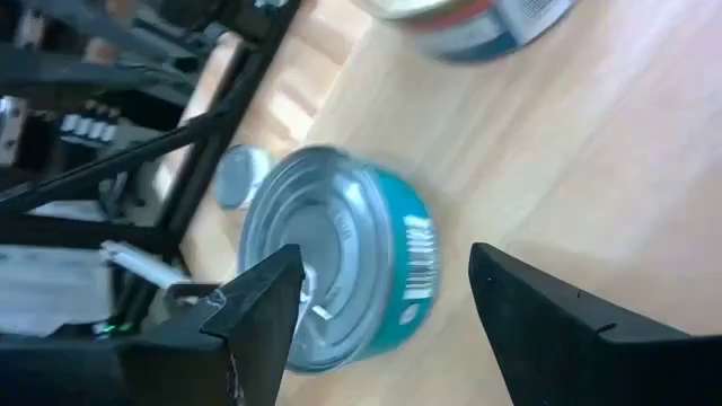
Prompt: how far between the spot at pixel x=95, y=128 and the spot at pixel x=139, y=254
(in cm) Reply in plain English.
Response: The distance from the spot at pixel x=95, y=128 to the spot at pixel x=139, y=254 is 121.7 centimetres.

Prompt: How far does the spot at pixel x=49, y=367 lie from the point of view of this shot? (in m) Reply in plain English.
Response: The spot at pixel x=49, y=367 lies at roughly 0.033 metres from the camera.

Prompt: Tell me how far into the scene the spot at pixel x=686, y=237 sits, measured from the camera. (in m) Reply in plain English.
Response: Looking through the camera, the spot at pixel x=686, y=237 is about 0.095 metres away.

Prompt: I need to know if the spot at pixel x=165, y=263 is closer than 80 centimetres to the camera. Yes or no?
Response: yes

